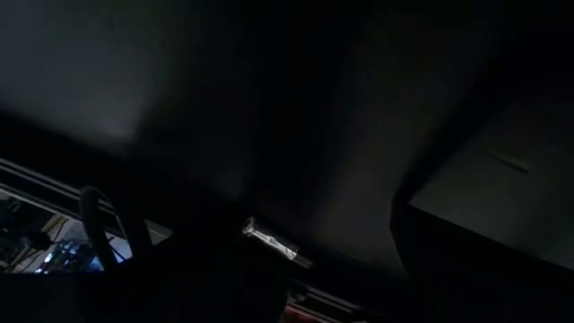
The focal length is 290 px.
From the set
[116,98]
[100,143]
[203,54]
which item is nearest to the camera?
[203,54]

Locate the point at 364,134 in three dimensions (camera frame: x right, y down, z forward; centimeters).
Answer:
(2.3, -0.9, 9.0)

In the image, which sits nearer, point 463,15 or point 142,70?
point 463,15

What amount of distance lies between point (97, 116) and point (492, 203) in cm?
15.7

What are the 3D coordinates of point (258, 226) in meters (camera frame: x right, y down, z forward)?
(-0.016, 0.033, 0.153)

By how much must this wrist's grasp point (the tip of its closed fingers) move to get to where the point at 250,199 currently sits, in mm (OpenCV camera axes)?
(-28, -3, 29)

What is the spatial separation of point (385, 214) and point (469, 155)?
0.140 ft

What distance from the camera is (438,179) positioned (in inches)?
3.80

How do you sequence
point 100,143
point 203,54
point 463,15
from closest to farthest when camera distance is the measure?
point 463,15 < point 203,54 < point 100,143

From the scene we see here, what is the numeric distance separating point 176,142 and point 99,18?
5.0 centimetres

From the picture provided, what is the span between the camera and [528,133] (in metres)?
0.076

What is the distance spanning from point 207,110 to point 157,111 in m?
0.023

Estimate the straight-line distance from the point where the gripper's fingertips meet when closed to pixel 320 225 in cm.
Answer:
3.1

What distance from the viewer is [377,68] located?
7.3cm

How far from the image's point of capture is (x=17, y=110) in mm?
139

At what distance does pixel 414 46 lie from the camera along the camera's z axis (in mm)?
67

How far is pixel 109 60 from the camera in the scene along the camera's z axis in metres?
0.098

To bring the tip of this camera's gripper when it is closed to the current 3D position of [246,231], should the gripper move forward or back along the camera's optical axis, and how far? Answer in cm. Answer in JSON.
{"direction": "forward", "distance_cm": 4.5}

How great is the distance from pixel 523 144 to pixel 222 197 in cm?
12.0

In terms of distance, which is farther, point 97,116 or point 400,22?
point 97,116

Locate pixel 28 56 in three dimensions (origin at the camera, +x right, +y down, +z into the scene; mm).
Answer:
(-99, -41, 109)

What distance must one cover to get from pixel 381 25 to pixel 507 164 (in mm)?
57

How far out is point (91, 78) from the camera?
0.352 ft

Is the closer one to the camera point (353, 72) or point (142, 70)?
point (353, 72)

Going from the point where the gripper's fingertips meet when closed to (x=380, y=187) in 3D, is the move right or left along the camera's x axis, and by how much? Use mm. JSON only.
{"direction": "right", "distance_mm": 23}

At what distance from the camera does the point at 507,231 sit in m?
0.105

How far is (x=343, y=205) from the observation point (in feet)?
0.402
